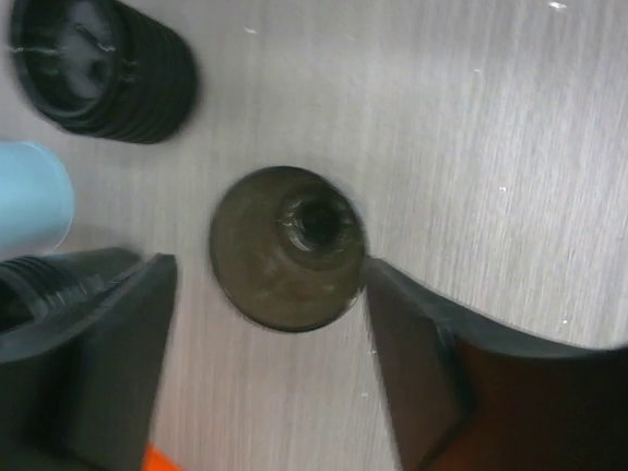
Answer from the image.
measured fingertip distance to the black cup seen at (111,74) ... 16.2 cm.
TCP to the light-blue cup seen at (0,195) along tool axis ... 13.1 cm.
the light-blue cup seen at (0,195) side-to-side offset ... Left by 20.3 cm.
